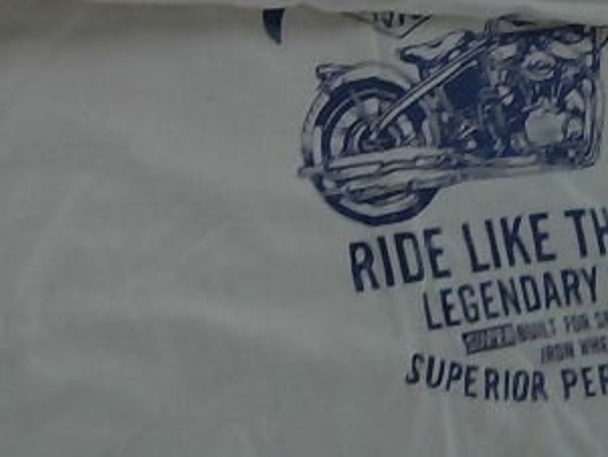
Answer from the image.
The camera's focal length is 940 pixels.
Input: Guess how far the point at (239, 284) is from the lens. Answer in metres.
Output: about 0.294 metres
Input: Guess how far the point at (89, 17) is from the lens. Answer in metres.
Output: about 0.277 metres
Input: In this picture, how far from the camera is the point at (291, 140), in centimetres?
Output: about 30.4 centimetres
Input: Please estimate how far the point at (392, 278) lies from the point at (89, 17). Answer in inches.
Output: about 5.1 inches
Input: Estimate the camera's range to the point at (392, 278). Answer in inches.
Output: about 12.4 inches
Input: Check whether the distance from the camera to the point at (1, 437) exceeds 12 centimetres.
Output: yep
